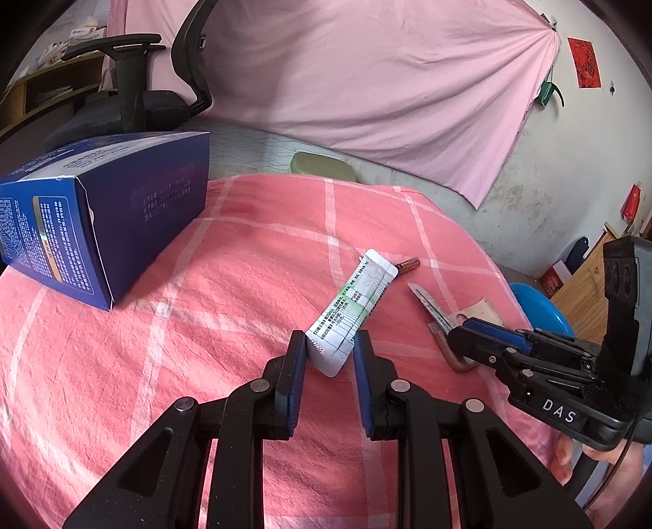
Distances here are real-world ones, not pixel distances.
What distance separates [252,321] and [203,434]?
7.0cm

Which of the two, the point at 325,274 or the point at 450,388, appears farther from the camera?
the point at 325,274

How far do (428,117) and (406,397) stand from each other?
3.438ft

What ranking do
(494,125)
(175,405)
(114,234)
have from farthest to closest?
(494,125), (114,234), (175,405)

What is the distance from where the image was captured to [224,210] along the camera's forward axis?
205 millimetres

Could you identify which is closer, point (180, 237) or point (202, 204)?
point (180, 237)

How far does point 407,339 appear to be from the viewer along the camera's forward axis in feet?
0.494

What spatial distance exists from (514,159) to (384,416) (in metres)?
1.431

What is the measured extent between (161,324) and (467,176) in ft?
4.126

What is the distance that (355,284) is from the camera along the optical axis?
139mm

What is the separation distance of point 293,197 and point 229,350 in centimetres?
16.7

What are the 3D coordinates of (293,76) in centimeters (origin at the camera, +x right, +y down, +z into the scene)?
(-12.1, -71.1, 68.6)

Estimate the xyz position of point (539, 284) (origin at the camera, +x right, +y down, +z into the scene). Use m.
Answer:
(1.791, 0.086, 1.550)

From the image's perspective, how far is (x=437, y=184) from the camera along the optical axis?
106.5 centimetres

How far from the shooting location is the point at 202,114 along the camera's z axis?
746 millimetres

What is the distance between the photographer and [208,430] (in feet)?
0.201

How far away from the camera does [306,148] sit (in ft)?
3.048

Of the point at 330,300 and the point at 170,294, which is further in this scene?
the point at 330,300

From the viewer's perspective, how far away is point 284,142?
908 millimetres

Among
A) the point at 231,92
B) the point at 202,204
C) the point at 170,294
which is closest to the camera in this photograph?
the point at 170,294

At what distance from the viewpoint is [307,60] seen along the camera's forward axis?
25.36 inches

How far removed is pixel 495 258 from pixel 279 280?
1.735 m

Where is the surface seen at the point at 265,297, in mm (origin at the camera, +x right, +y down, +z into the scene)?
(-36, 13, 141)

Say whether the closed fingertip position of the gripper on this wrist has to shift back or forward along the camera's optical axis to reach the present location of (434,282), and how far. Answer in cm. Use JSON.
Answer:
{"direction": "forward", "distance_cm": 8.3}

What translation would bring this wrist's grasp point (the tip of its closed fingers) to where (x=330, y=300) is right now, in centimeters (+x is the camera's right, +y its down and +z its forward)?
(0.2, -1.9, 2.3)

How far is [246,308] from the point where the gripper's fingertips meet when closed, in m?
0.047

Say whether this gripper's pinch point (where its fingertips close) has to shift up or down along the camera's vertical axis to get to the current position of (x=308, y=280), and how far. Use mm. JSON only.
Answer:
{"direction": "up", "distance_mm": 31}
